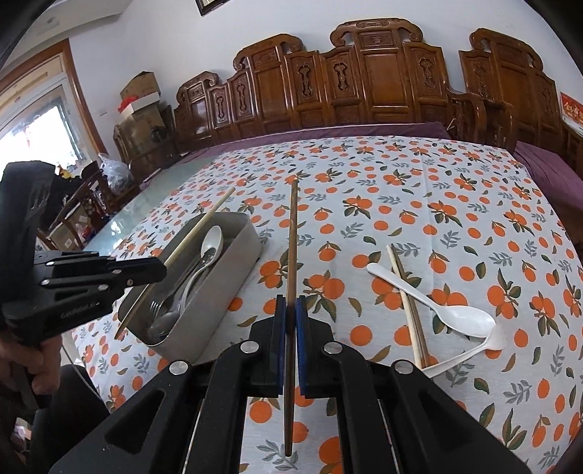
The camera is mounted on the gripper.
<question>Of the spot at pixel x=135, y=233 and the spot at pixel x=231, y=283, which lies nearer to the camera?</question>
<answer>Should be the spot at pixel x=231, y=283.</answer>
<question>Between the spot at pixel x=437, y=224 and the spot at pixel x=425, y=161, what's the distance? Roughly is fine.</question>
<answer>They're about 22 cm apart.</answer>
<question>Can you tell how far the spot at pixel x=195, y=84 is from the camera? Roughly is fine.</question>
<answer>Looks like 143 cm.</answer>
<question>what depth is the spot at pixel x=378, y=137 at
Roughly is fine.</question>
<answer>Looks like 57 cm.</answer>
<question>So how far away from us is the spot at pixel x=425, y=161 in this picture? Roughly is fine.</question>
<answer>Close to 41 cm.</answer>
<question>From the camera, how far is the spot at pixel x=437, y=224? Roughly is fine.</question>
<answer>Estimated at 27 cm.</answer>
